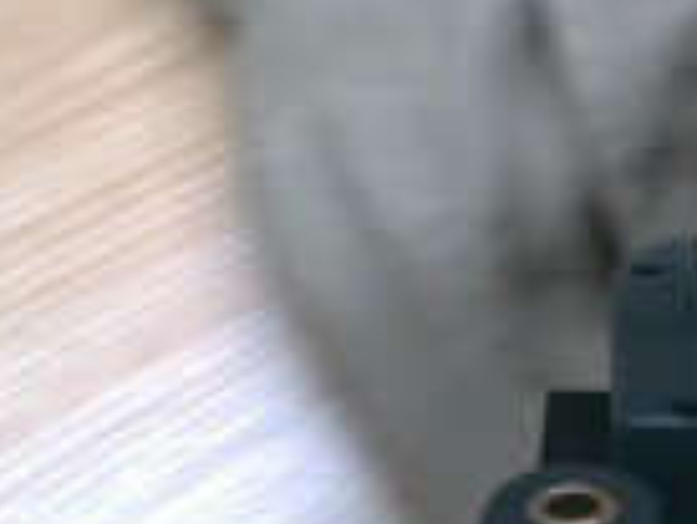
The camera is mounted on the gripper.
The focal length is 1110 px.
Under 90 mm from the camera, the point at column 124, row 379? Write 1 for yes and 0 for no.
0
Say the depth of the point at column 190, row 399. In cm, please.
15.2
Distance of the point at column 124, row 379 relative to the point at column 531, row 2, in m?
0.083
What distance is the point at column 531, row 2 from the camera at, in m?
0.175
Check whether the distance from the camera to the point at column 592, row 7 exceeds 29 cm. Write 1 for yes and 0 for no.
0
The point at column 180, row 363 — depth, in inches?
6.1
